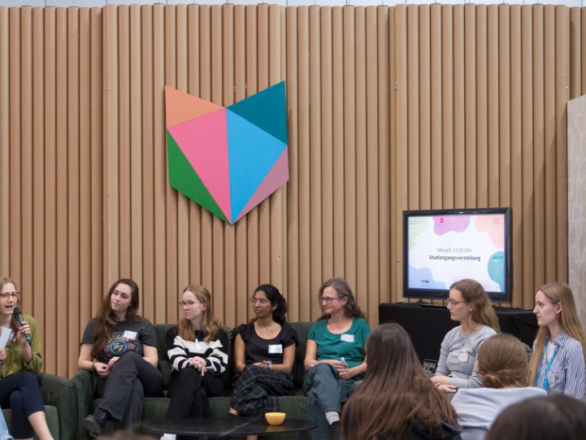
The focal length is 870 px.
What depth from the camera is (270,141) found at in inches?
251

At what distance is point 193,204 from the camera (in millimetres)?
6410

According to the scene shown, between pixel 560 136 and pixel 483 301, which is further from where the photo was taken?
pixel 560 136

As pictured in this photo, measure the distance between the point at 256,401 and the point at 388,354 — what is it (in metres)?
2.56

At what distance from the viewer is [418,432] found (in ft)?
9.18

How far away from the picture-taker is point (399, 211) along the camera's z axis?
6.40m

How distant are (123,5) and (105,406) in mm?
2968

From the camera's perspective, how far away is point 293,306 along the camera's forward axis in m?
6.44

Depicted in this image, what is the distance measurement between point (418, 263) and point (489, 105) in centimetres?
134

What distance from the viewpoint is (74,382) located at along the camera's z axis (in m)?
5.26

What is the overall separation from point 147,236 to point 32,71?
4.86ft

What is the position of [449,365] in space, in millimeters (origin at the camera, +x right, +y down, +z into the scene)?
(895, 835, 4964)

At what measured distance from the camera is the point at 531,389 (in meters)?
3.06

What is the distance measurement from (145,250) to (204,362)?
1.26 meters

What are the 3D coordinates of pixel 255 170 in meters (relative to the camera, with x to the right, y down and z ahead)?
(-0.27, -0.36, 6.37)

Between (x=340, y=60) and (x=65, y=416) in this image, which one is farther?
(x=340, y=60)

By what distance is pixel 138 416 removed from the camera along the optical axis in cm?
527

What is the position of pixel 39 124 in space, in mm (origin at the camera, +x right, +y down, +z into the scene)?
(-1871, -701, 6407)

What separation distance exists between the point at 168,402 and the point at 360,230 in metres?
1.97

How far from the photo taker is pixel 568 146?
6.34 meters

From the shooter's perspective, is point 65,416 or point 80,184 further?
point 80,184
